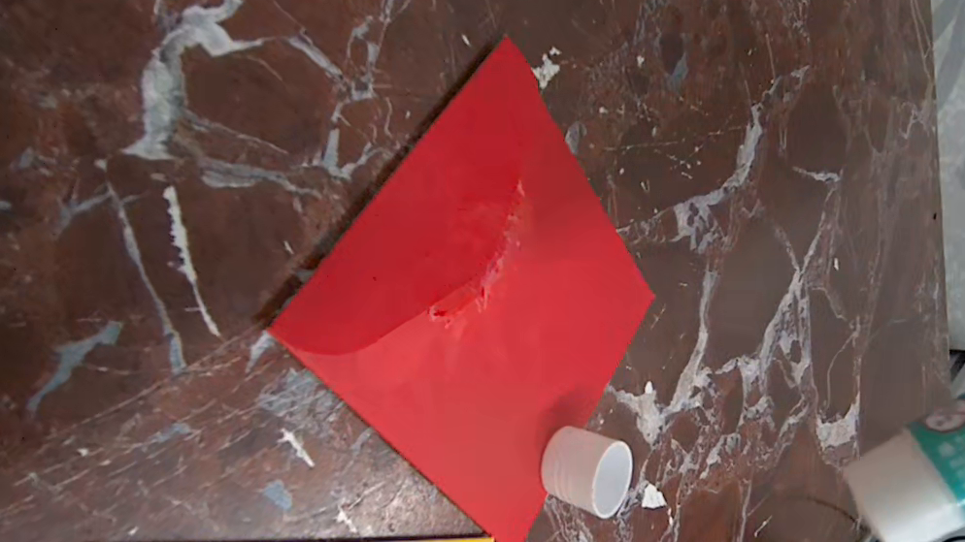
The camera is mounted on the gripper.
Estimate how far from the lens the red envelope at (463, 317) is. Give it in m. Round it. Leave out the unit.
0.19
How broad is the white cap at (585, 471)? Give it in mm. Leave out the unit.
30
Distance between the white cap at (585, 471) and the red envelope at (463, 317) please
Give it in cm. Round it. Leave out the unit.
6
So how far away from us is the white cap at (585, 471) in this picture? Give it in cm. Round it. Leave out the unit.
21
